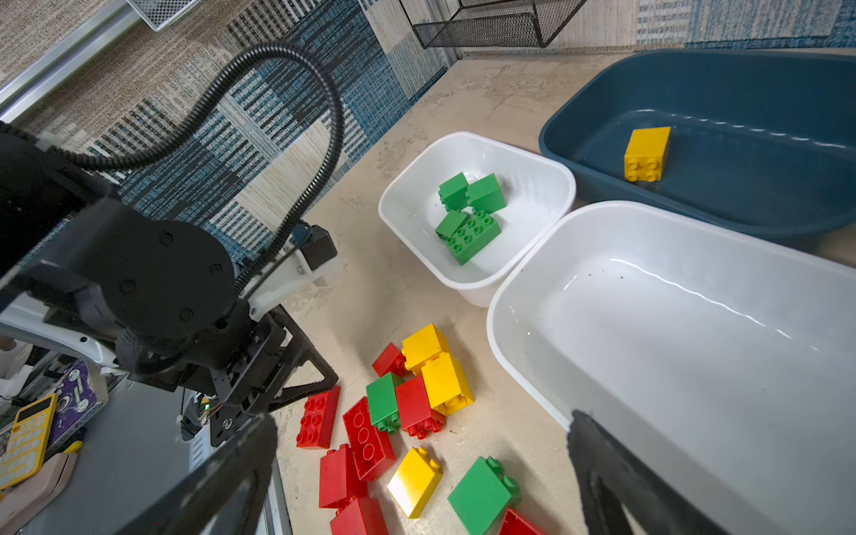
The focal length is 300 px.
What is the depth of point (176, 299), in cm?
15.5
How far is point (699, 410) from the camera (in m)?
0.21
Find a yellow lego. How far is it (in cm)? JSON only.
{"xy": [649, 140], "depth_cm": 30.4}
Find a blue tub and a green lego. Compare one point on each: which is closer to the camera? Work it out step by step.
Blue tub: pixel (759, 112), depth ≈ 27.6 cm
Green lego: pixel (479, 229), depth ≈ 37.0 cm
Depths: 27.6 < 37.0
Answer: blue tub
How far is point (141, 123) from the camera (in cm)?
54.0
